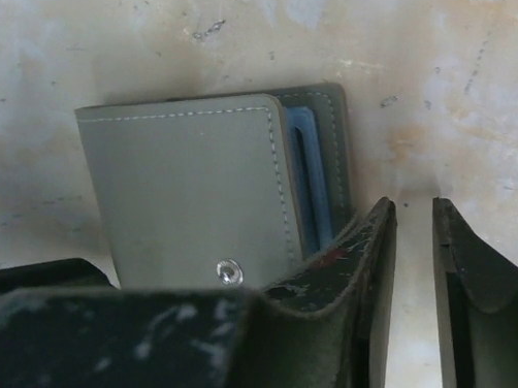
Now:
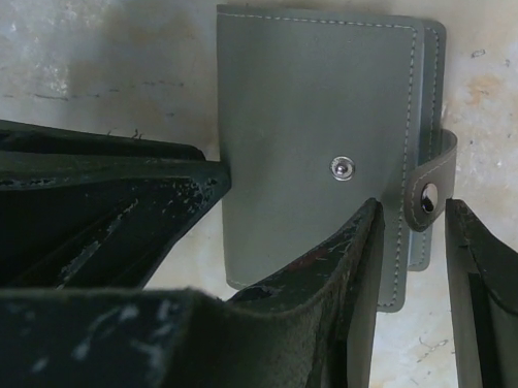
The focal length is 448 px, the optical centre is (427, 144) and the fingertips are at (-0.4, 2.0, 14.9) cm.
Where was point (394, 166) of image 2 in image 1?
[283, 265]
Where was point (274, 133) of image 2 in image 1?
[157, 241]
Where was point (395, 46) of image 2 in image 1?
[252, 132]
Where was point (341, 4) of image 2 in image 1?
[218, 81]
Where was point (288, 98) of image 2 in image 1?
[159, 203]
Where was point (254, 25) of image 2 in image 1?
[113, 129]
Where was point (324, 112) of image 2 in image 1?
[196, 215]
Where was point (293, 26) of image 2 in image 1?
[148, 124]
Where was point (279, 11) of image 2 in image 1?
[132, 110]
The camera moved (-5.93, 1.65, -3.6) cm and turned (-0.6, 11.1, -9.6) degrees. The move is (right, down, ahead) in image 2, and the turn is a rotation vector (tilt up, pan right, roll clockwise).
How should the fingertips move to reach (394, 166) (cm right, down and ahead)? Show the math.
In image 1: (283, 265)
Lens distortion: small
Without the rotation = (283, 265) rotated by (0.6, -11.1, 9.6) degrees = (160, 235)
Parallax in x = 160 - 394 = -234 px
Pixels from centre = 160 - 427 = -267 px
Depth = (focal length * move right - pixels from centre * move ahead) / parallax = (448 * (-5.93) - (-267) * (-3.6)) / (-234) = (-2656.64 - 961.2) / (-234) = -3617.84 / (-234) = 15.5 cm
Right of the camera = (x - centre x) * depth / focal length = (394 - 427) * 15.5 / 448 = -1.1 cm
Down from the camera = (y - centre y) * depth / focal length = (166 - 144) * 15.5 / 448 = 0.8 cm
Offset = (right, down, depth) - fingertips = (-1.1, 0.8, 15.5) - (-0.4, 2.0, 14.9) = (-0.7, -1.2, 0.6) cm
Between the fingers? maybe
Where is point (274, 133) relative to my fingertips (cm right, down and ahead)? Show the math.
In image 1: (157, 241)
Lens distortion: small
Without the rotation = (157, 241) rotated by (0.6, -11.1, 9.6) degrees = (7, 189)
Parallax in x = 7 - 274 = -267 px
Pixels from centre = 7 - 427 = -420 px
Depth = (focal length * move right - pixels from centre * move ahead) / parallax = (448 * (-5.93) - (-420) * (-3.6)) / (-267) = (-2656.64 - 1512) / (-267) = -4168.64 / (-267) = 15.6 cm
Right of the camera = (x - centre x) * depth / focal length = (274 - 427) * 15.6 / 448 = -5.3 cm
Down from the camera = (y - centre y) * depth / focal length = (133 - 144) * 15.6 / 448 = -0.4 cm
Offset = (right, down, depth) - fingertips = (-5.3, -0.4, 15.6) - (-0.4, 2.0, 14.9) = (-4.9, -2.4, 0.7) cm
Between the fingers? no
